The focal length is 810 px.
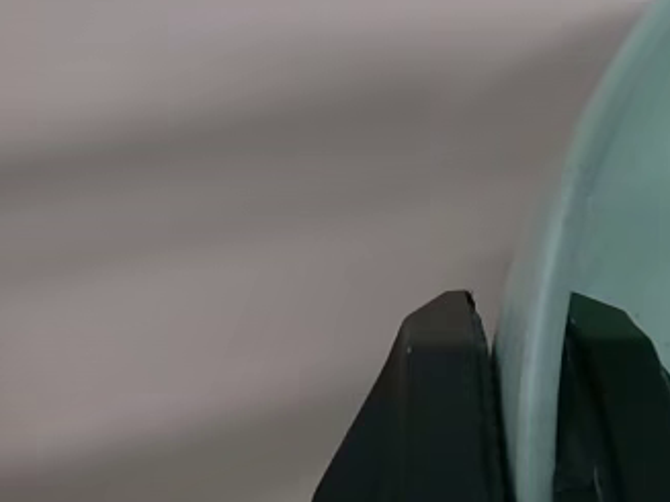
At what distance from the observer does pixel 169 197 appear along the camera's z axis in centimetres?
13.1

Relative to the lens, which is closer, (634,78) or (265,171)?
(634,78)

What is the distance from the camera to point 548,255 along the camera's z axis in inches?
2.75

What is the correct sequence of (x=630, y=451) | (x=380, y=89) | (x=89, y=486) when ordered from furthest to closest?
(x=380, y=89) → (x=89, y=486) → (x=630, y=451)

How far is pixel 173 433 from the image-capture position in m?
0.120

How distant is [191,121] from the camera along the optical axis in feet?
0.446

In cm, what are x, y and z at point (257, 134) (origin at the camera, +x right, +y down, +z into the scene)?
(-1.3, -2.0, 13.8)

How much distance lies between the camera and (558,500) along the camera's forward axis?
0.065 m

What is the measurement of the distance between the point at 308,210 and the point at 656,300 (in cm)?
5.8

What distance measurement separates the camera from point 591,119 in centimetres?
7.3

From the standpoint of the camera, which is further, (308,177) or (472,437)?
(308,177)

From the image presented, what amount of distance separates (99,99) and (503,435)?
9.1 cm

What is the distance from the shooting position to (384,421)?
69 millimetres

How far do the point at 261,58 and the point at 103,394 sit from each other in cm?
6.2

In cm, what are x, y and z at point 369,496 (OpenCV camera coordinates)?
(0.3, 1.9, 6.4)

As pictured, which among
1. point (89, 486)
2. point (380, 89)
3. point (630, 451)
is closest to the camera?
point (630, 451)

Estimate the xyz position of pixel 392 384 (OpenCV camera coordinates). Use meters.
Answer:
(0.005, 0.012, 0.072)

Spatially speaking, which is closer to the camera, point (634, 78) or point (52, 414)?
point (634, 78)

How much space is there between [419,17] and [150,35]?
0.051 metres

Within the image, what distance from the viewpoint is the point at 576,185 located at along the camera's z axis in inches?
2.79

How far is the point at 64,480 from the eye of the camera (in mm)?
115

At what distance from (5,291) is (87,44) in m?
0.042

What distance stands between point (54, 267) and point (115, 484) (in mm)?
33
